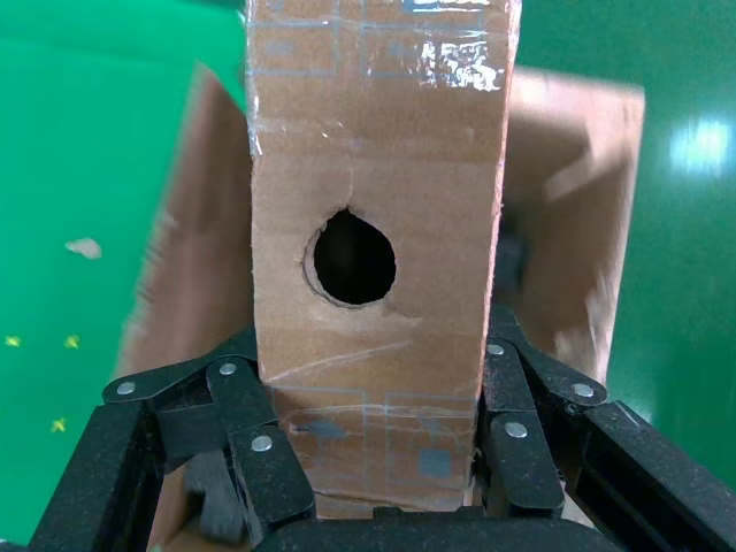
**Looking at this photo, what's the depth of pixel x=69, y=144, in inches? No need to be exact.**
Roughly 19 inches.

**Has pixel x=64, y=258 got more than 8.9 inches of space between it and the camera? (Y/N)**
Y.

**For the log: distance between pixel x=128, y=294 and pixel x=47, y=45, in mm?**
Roughly 258 millimetres.

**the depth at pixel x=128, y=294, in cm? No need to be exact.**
Roughly 49 centimetres.

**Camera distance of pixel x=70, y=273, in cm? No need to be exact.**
Roughly 49 centimetres.

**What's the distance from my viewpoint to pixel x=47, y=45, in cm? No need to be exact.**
Roughly 49 centimetres.

